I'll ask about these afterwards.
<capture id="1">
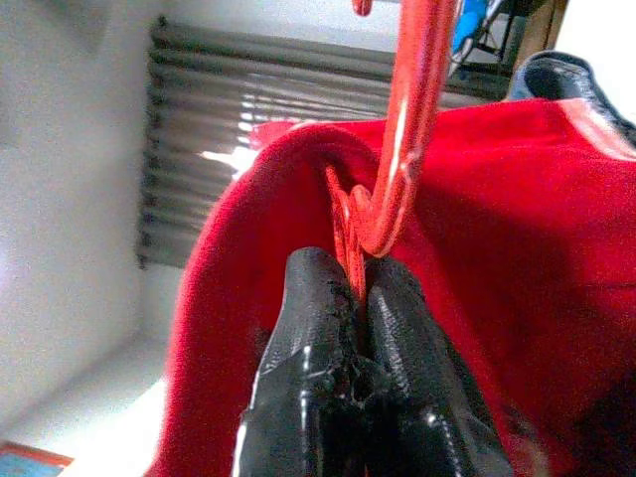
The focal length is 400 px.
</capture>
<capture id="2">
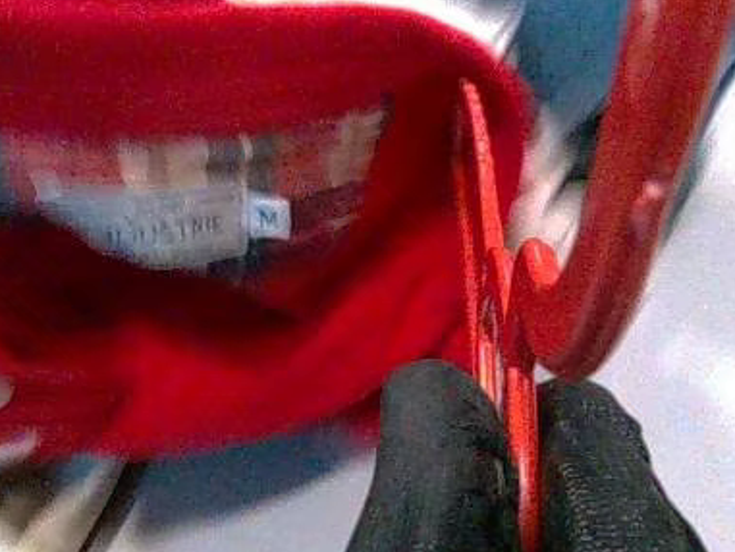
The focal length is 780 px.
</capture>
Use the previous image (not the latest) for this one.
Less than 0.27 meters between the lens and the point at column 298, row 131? Yes
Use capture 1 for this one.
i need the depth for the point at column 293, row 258 Around 0.08 meters
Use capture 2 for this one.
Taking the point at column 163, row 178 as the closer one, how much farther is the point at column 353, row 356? Around 0.05 meters
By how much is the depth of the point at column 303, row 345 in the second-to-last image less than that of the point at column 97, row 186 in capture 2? 0.13 meters
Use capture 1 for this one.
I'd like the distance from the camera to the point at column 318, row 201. Around 0.12 meters
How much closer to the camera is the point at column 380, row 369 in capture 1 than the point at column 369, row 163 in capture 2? 0.14 meters
